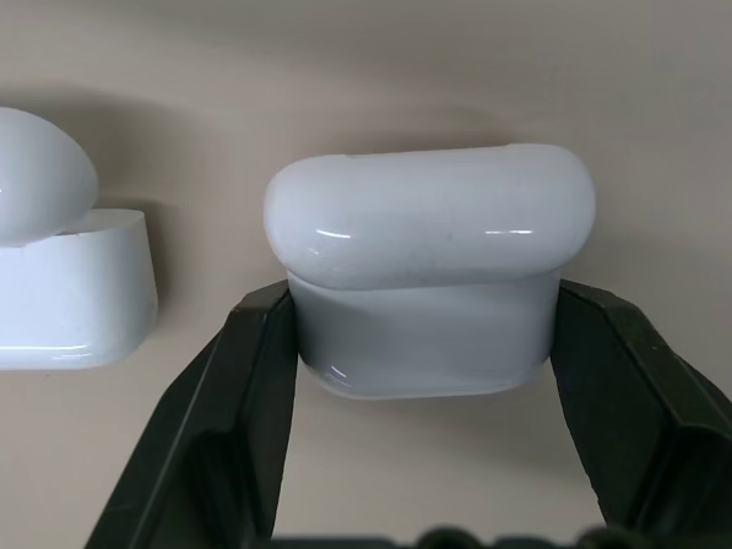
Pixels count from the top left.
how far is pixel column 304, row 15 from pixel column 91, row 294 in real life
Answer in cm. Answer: 6.0 cm
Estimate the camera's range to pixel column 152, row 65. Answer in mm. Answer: 84 mm
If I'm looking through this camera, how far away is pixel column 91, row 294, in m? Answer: 0.083 m
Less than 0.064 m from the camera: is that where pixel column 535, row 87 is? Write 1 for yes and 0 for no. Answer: 0
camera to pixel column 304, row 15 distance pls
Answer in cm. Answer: 8.1 cm
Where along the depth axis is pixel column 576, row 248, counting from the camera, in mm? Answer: 75 mm
